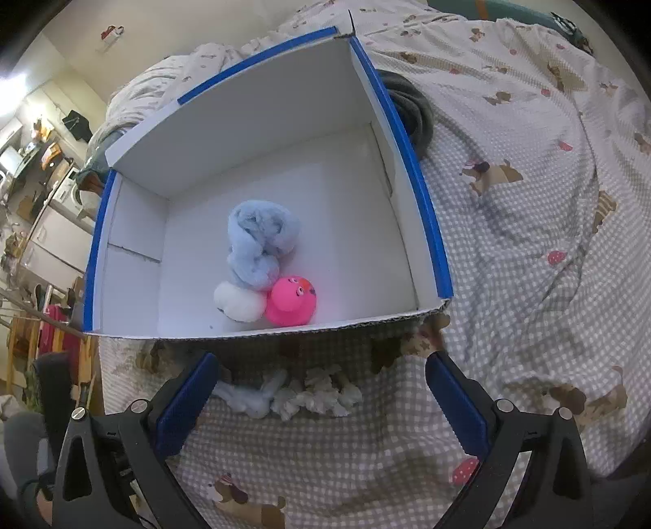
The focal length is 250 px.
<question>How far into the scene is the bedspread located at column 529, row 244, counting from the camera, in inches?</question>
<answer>6.7</answer>
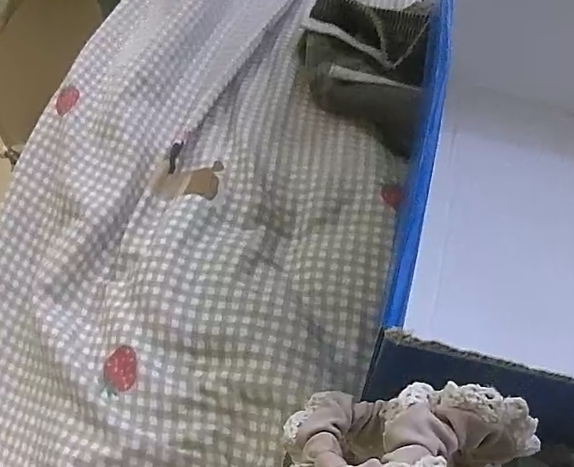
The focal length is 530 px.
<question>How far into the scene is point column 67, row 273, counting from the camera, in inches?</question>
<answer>11.5</answer>
